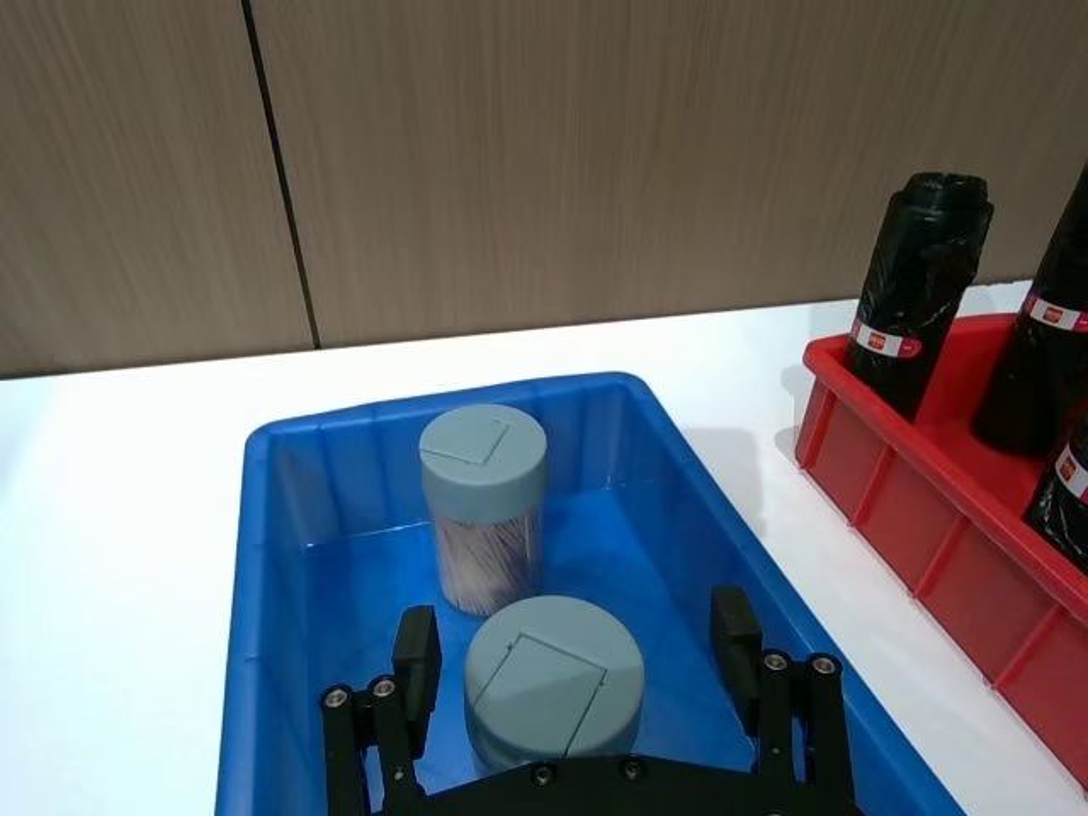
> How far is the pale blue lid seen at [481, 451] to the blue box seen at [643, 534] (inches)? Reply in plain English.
The actual distance between the pale blue lid seen at [481, 451] and the blue box seen at [643, 534] is close to 4 inches.
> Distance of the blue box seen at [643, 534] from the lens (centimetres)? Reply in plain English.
Measured from the camera, the blue box seen at [643, 534] is 32 centimetres away.
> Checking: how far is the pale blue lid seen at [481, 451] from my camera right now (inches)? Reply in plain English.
From the viewpoint of this photo, the pale blue lid seen at [481, 451] is 10 inches away.
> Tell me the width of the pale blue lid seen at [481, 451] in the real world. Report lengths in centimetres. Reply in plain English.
The breadth of the pale blue lid seen at [481, 451] is about 4 centimetres.
